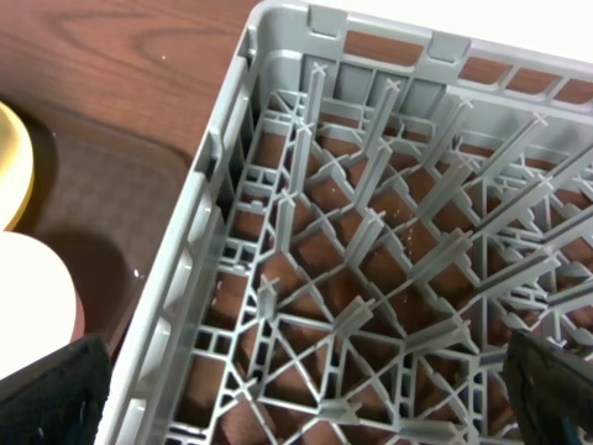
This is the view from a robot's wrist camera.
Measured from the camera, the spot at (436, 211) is 32.2cm away.
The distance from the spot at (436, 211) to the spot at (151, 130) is 25.7cm.
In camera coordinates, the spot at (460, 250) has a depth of 28.5cm.
